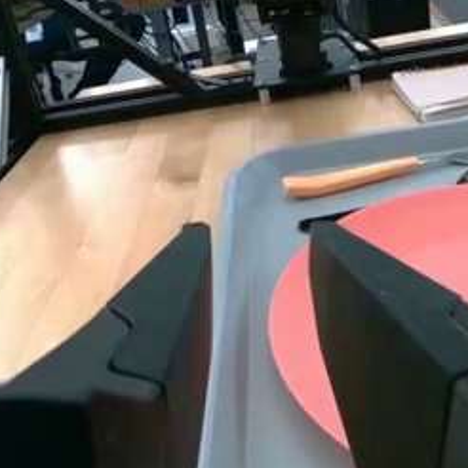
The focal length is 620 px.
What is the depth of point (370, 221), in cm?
41.2
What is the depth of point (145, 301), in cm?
7.2
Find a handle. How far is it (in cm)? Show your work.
Pixel: (320, 183)
Edge pixels: (285, 189), (417, 167)
Size in the image = sqrt((417 - 285)^2 + (189 - 167)^2) = 134 px
Physical size: about 11.1 cm
Depth = focal length * physical size / size in the image = 620 * 11.1 / 134 = 51.4 cm
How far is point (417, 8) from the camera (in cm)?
251.2
